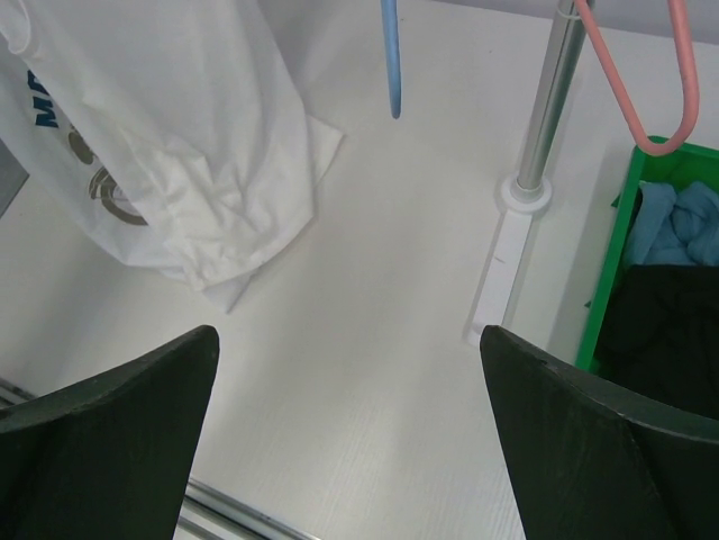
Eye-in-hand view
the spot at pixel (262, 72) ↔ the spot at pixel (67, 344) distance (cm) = 41
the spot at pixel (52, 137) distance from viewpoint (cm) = 43
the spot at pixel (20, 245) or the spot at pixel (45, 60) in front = spot at pixel (45, 60)
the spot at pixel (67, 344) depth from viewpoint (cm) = 54
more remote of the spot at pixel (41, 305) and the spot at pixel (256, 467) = spot at pixel (41, 305)
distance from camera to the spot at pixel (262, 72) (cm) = 54
